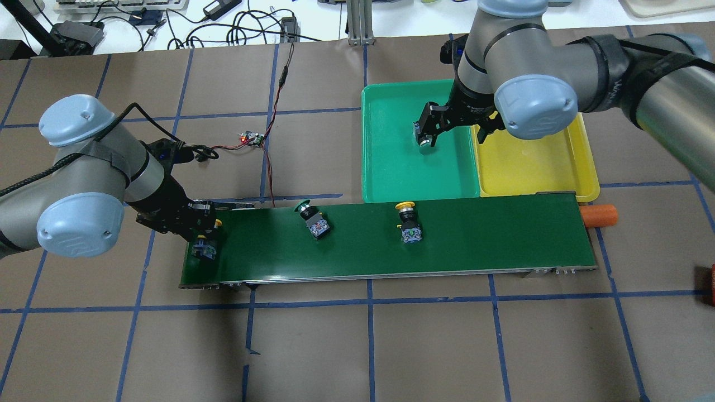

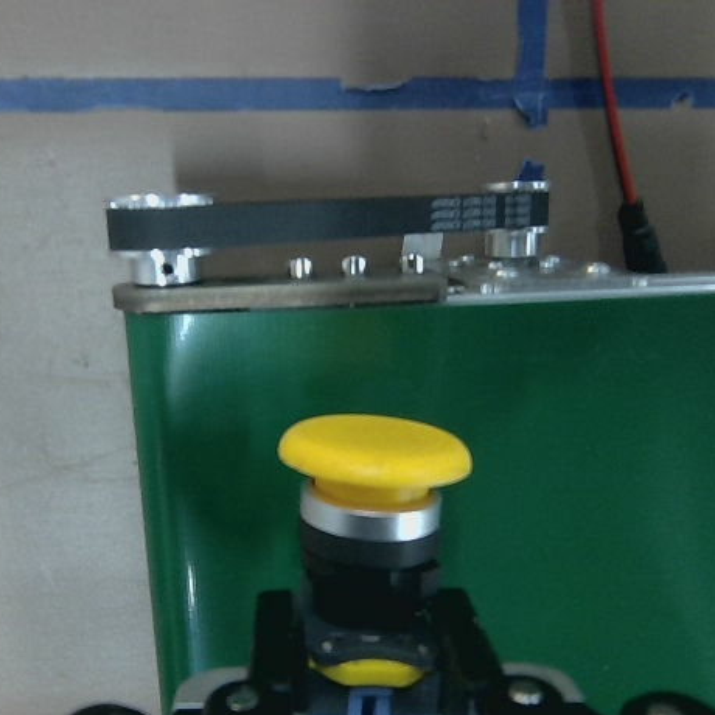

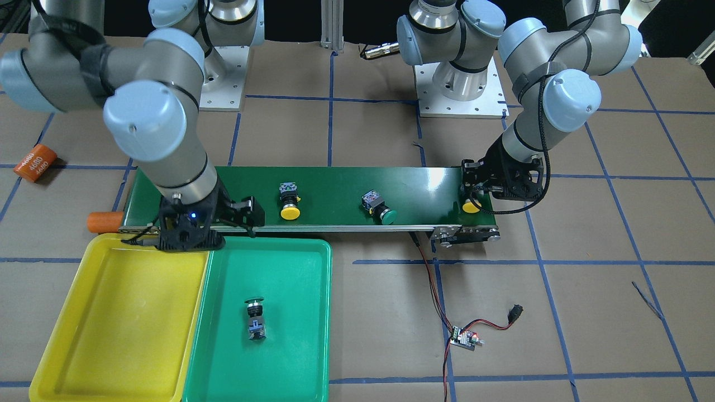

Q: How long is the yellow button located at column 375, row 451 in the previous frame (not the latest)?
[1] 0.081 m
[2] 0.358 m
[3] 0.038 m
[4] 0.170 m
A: 3
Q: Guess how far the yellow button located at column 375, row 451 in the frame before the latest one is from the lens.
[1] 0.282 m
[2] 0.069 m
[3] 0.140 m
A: 3
